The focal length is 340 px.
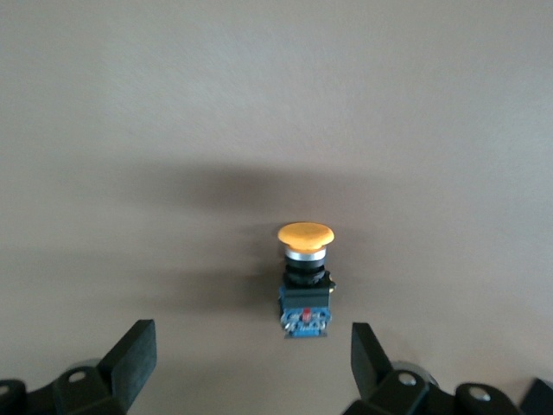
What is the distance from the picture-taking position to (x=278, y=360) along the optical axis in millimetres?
277

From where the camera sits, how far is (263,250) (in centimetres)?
25.5

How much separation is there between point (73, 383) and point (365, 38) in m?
0.24

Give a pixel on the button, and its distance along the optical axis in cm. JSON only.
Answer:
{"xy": [305, 280], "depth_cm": 23.3}

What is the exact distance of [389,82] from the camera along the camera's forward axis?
23.5 cm

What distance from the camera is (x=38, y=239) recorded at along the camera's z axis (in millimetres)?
238

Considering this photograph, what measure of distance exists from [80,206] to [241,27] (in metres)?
0.17

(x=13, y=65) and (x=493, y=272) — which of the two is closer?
(x=13, y=65)

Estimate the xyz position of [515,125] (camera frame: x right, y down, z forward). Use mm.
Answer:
(179, -63, 250)

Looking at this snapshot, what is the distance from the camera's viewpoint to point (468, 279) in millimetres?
276

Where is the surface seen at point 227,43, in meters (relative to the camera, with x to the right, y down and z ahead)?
(-0.034, -0.110, 0.221)

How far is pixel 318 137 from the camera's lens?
240mm

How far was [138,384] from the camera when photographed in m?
0.13

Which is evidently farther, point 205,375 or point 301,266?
point 205,375

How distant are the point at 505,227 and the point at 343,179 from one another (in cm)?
14.3

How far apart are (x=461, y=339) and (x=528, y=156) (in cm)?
16.1

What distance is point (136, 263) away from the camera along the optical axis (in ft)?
0.81

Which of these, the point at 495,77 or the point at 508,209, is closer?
the point at 495,77
